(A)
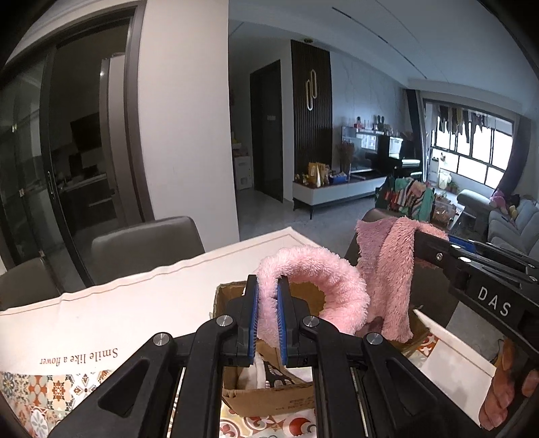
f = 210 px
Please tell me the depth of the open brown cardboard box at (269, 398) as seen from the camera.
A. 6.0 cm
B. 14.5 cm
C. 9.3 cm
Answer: B
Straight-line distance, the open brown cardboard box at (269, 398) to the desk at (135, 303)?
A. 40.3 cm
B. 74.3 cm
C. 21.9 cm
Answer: A
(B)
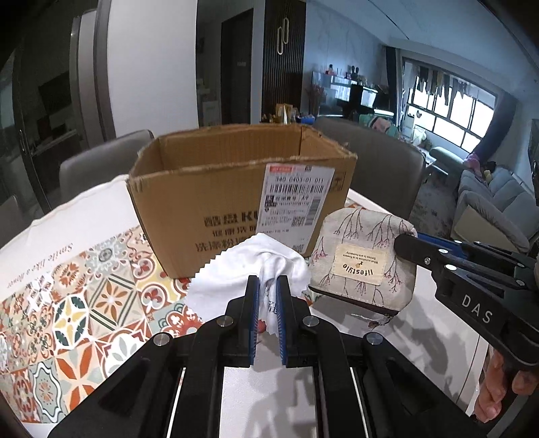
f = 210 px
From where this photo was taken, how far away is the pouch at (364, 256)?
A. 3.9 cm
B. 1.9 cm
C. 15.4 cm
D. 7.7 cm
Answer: C
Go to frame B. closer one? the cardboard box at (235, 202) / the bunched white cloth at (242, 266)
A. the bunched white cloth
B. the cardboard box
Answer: A
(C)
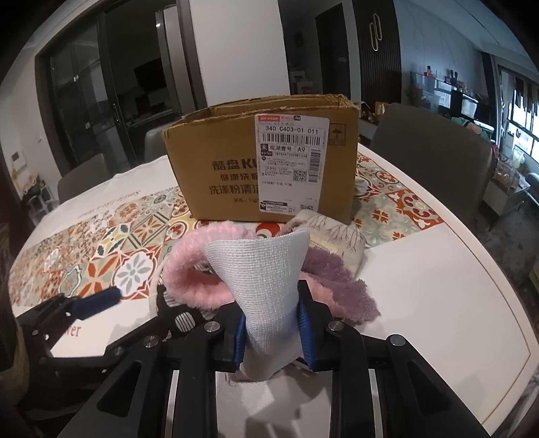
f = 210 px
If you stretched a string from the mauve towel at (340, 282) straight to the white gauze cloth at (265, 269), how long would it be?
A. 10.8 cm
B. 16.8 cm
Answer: A
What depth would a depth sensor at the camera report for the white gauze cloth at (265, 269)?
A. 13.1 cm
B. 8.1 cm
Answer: B
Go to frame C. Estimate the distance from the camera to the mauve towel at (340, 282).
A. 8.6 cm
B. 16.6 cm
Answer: B
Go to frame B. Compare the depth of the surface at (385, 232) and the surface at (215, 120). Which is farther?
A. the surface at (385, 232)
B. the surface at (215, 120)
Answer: B
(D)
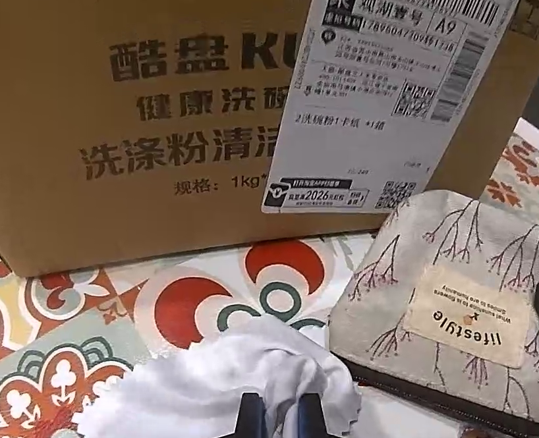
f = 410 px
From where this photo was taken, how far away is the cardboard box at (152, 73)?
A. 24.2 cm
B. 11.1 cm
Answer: B
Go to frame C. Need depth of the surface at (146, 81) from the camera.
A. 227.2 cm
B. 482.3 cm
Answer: A
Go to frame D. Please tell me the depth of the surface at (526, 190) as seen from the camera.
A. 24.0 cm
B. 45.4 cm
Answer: A
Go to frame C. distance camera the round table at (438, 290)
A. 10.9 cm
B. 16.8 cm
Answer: B
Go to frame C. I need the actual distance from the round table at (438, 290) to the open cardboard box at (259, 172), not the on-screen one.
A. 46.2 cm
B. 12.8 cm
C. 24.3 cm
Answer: C
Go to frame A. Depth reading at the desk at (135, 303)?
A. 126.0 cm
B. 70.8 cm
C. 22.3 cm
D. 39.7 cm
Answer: D
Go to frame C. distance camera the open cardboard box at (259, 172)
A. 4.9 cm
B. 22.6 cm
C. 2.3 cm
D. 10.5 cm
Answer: B
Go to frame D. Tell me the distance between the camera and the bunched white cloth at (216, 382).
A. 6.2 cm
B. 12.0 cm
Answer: B
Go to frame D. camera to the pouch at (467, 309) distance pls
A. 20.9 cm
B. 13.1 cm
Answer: B
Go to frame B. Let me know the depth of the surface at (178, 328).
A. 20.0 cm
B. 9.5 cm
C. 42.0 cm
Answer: A
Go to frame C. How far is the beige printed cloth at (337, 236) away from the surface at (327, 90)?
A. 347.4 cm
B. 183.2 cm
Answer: A
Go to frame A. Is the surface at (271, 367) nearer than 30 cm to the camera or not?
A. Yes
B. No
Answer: A
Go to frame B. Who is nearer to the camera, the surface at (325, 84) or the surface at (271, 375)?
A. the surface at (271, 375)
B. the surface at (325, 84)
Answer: A
